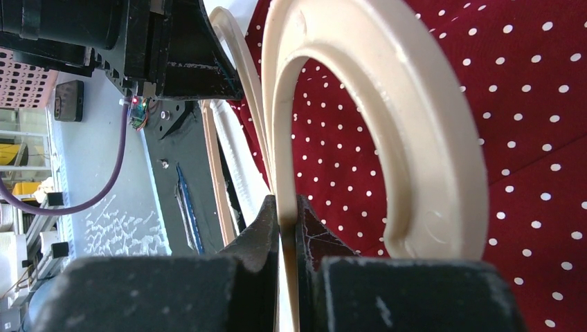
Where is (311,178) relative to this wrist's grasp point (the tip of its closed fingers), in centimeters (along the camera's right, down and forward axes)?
(1.5, -0.9, 5.4)

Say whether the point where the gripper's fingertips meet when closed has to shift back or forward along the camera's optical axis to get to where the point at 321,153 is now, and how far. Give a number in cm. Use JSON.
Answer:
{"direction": "forward", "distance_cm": 4.9}

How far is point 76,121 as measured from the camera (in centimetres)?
55.2

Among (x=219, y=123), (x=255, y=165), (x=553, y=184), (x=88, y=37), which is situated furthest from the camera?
(x=219, y=123)

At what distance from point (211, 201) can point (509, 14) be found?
25.0 cm

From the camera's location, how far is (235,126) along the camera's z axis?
263 mm

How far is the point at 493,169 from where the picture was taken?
5.28 inches

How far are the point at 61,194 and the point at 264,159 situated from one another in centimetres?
60.6

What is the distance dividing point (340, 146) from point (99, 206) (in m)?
0.456

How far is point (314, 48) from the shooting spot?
0.097 meters

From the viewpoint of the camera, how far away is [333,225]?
19.1 cm

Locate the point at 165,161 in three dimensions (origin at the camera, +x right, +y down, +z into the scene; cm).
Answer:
(-14.2, -0.6, 33.4)

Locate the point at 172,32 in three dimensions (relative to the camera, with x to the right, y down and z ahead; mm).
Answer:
(-75, -84, 186)

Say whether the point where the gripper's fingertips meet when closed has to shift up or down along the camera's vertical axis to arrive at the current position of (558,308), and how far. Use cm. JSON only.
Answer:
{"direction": "down", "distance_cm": 4.0}

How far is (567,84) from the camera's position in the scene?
0.119 metres

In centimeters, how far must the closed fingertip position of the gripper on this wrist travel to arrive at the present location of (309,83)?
9.5

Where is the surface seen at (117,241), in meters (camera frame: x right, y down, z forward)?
(-0.249, 0.106, 0.424)

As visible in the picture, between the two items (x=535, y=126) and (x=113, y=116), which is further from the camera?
(x=113, y=116)

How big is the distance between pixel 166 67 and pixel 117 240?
0.333m

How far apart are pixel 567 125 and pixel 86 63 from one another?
36.0 centimetres

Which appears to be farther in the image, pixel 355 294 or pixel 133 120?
pixel 133 120

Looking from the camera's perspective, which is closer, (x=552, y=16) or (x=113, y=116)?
(x=552, y=16)

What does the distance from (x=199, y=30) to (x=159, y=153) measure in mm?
190

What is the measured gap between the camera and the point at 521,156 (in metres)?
0.128

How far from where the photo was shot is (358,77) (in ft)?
0.275

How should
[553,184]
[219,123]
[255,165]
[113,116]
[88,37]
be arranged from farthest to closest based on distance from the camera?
1. [113,116]
2. [219,123]
3. [255,165]
4. [88,37]
5. [553,184]

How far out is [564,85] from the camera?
0.120m
